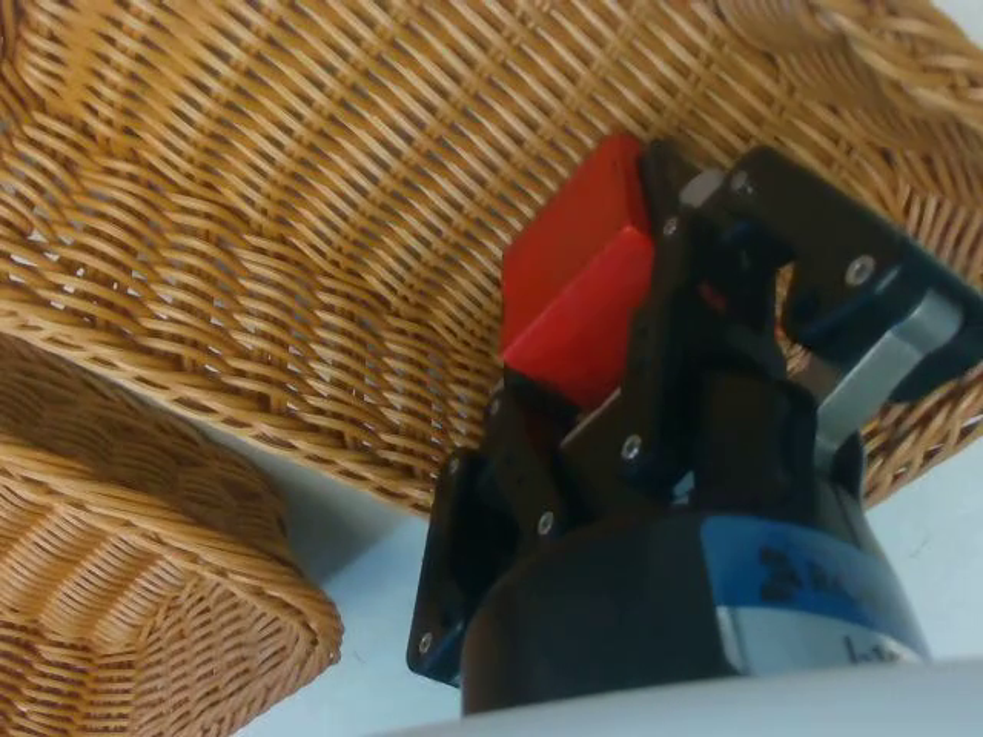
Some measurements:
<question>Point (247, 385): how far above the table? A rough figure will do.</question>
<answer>6 cm</answer>
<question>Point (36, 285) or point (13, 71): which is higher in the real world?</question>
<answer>point (36, 285)</answer>
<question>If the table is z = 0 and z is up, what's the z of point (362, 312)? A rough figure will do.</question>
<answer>2 cm</answer>
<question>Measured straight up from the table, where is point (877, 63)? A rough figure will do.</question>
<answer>5 cm</answer>
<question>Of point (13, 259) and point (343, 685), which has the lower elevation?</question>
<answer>point (343, 685)</answer>
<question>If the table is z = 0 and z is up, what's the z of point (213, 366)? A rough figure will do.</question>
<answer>5 cm</answer>
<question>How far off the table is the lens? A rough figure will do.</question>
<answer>25 cm</answer>
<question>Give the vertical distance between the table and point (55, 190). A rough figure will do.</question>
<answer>3 cm</answer>
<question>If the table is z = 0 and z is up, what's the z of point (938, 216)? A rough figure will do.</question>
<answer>2 cm</answer>
